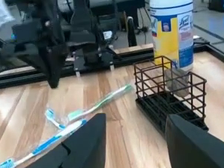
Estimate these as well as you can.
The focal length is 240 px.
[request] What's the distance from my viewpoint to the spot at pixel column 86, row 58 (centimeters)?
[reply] The z-distance from the camera to the spot at pixel column 86, row 58 is 77.0 cm.
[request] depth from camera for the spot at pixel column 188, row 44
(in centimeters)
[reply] The range from the camera to the spot at pixel column 188, row 44 is 63.2 cm.
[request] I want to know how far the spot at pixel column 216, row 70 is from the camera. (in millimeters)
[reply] Seen from the camera, the spot at pixel column 216, row 70 lies at a depth of 636 mm.
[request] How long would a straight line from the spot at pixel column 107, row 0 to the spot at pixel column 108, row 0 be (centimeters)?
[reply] The actual distance between the spot at pixel column 107, row 0 and the spot at pixel column 108, row 0 is close to 0.4 cm.
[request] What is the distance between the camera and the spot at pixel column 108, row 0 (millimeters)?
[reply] From where the picture was taken, the spot at pixel column 108, row 0 is about 1192 mm away.
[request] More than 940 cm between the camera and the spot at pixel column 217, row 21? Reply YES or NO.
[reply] NO
